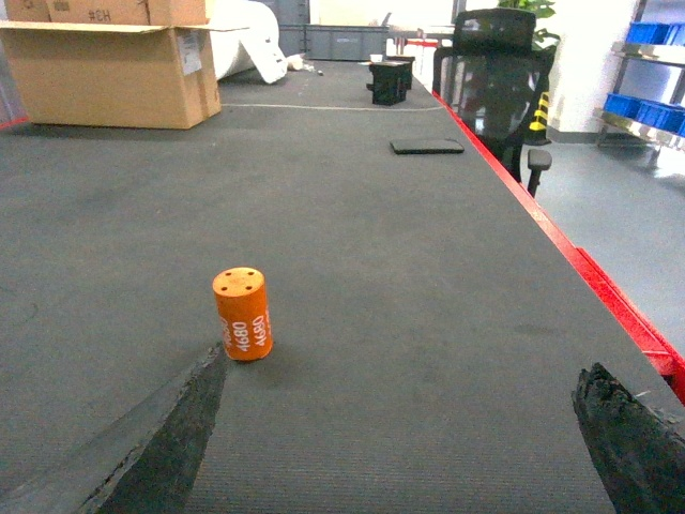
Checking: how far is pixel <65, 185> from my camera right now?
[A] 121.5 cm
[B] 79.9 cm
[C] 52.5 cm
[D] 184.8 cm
B
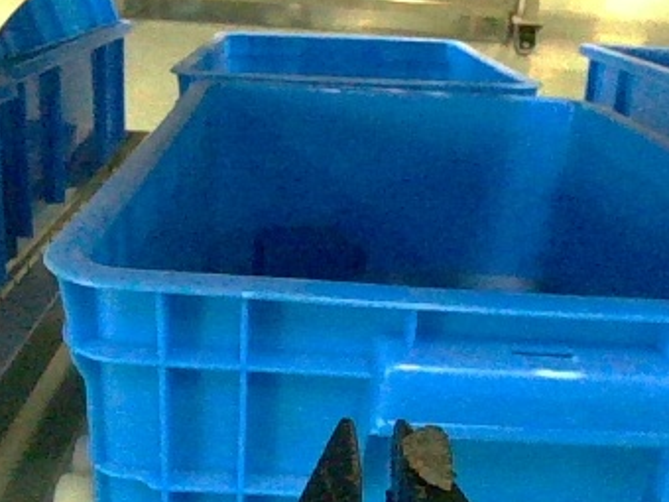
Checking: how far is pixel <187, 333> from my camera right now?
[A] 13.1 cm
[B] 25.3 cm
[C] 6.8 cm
B
